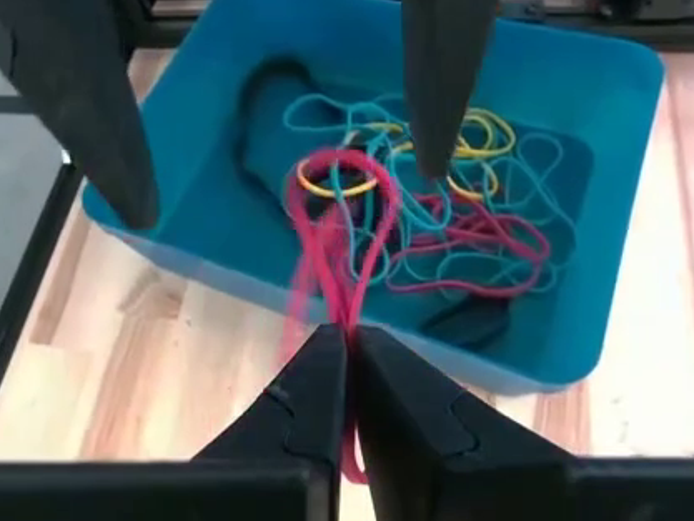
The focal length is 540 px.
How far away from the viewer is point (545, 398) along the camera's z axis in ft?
0.895

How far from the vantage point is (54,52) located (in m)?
0.083

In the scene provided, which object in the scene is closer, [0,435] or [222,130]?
[0,435]

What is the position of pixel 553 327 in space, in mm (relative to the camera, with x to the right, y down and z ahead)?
(104, 34, 283)

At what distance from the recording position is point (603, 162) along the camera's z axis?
32.2 cm

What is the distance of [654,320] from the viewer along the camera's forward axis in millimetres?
286

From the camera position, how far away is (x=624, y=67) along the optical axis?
289mm

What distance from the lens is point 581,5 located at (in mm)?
367

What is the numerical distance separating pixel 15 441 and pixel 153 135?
7.36 inches

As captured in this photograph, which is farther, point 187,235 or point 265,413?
point 187,235

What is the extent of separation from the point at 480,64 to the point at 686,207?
0.274 m

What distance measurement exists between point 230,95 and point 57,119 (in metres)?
0.283

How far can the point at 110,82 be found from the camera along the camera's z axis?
0.099 metres

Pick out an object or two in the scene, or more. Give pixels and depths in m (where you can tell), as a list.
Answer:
- red rubber band [327,272]
- teal bin [618,213]: 0.255 m

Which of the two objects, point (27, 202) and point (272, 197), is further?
point (27, 202)

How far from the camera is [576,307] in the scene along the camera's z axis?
0.264 m

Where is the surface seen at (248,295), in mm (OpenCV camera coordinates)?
(-53, 19, 288)

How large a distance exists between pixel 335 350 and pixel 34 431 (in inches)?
10.61
